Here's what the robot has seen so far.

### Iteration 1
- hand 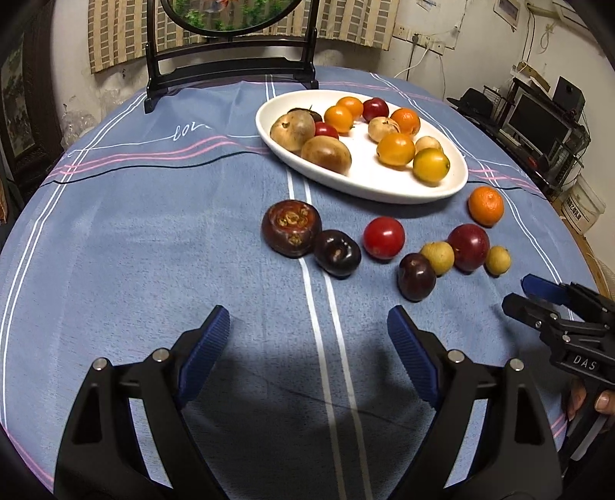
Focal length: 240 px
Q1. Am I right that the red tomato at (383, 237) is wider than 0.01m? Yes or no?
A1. Yes


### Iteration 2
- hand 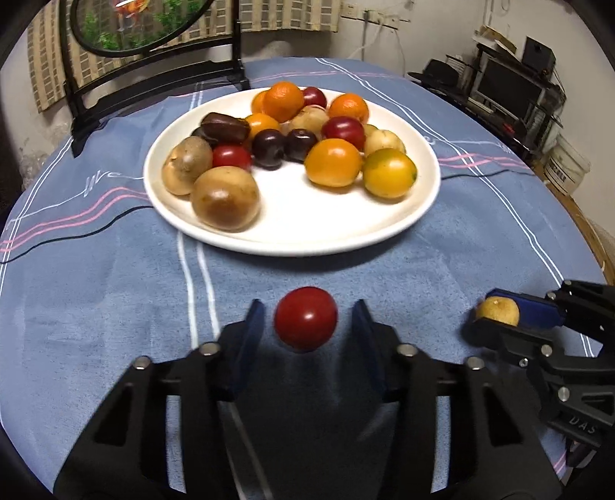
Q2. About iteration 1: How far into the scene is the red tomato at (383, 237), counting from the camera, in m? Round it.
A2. 0.15

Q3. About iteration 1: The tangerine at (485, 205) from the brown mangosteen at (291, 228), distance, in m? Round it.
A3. 0.21

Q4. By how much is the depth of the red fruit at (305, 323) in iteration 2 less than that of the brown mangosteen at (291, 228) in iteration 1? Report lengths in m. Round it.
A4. 0.05

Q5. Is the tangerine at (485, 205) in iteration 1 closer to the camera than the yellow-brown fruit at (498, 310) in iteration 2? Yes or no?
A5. No

